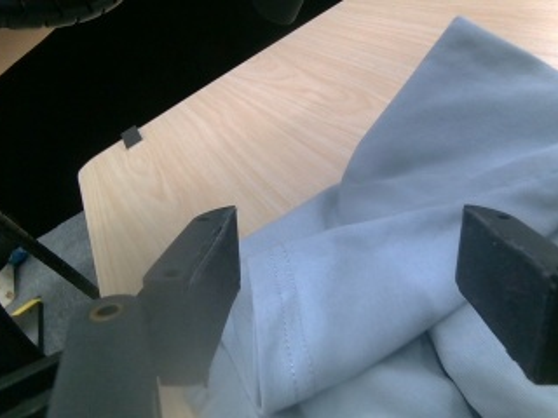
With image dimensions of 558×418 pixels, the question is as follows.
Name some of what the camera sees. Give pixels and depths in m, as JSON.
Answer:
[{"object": "stitched hem", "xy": [285, 333], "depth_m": 0.169}]

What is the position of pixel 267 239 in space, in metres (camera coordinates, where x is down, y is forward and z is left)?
(0.019, 0.244, 0.007)

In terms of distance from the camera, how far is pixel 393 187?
219mm

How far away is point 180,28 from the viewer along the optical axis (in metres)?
1.283

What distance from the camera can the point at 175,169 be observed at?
370 mm

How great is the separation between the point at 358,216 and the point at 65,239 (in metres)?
1.805

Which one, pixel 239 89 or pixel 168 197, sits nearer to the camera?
pixel 168 197

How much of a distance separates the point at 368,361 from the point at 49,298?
1.613 m

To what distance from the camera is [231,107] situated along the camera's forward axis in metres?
0.416

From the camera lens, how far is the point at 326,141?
304 millimetres

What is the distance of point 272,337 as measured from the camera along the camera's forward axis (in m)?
0.169

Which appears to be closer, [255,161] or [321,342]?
[321,342]

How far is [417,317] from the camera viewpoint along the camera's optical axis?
0.528 ft

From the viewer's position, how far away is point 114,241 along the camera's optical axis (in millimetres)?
327

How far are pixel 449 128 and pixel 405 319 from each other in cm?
12.3

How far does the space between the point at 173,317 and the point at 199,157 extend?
308 millimetres

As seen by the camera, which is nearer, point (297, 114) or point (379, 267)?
point (379, 267)

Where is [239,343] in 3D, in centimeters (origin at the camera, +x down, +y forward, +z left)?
(7.0, 20.0, 2.0)
